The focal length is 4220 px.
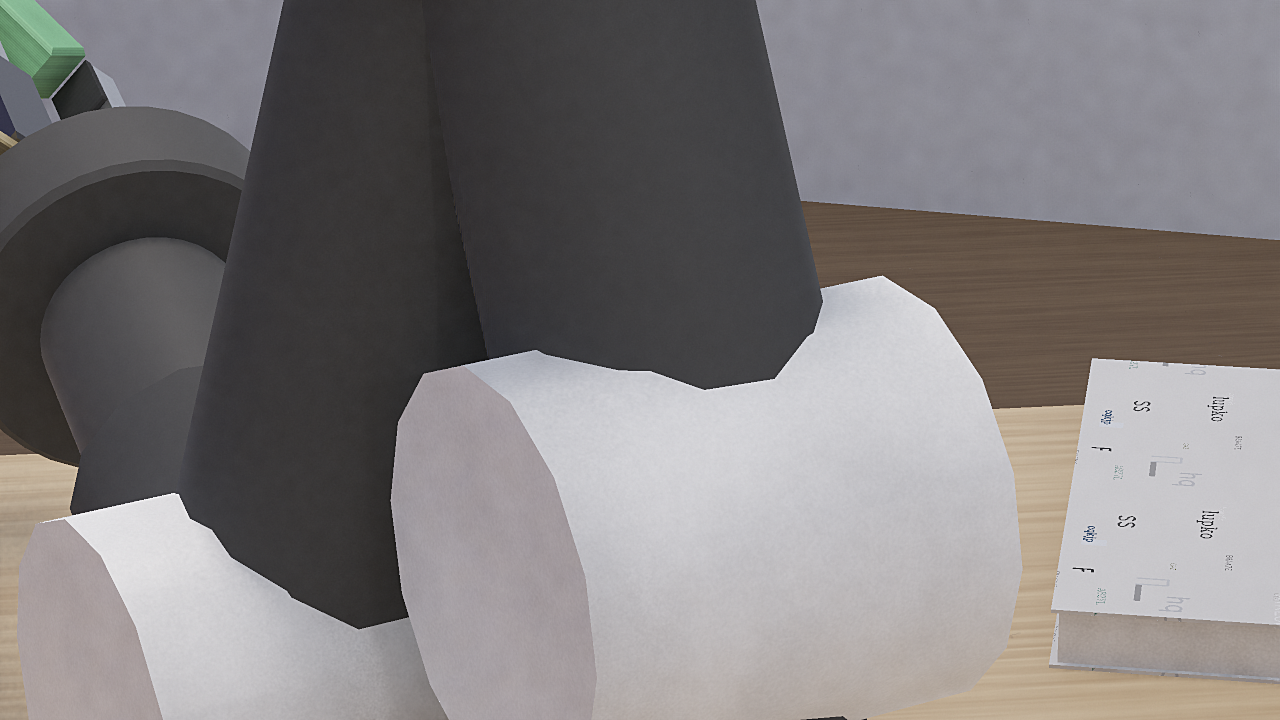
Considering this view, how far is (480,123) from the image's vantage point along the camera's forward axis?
0.777 m

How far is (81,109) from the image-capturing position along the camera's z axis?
1.084 metres

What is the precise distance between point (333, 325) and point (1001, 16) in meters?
2.414

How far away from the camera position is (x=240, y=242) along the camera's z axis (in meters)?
0.824

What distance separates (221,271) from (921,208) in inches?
91.41

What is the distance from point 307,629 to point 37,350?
0.566 feet

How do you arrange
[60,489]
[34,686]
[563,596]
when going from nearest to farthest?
[563,596], [34,686], [60,489]

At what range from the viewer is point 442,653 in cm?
80.3

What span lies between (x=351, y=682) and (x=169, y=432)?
0.290 feet

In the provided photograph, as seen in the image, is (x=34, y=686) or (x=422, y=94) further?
(x=34, y=686)

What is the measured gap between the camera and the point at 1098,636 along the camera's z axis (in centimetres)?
106.7

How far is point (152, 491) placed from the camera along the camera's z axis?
87.5 cm

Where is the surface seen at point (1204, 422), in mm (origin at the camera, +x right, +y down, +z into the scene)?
(157, 17, 1172)

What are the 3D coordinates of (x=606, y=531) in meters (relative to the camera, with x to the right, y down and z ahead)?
(-0.006, 0.030, 0.744)

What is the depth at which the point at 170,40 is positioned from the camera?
3.358 metres

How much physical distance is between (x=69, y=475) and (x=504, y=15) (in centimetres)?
44.3

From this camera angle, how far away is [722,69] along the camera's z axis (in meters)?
0.776

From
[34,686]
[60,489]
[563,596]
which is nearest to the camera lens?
[563,596]

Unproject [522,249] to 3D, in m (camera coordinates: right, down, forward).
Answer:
(-0.022, -0.020, 0.773)

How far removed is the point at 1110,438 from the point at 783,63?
6.871 feet

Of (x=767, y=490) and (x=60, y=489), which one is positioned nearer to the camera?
(x=767, y=490)

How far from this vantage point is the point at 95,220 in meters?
0.957
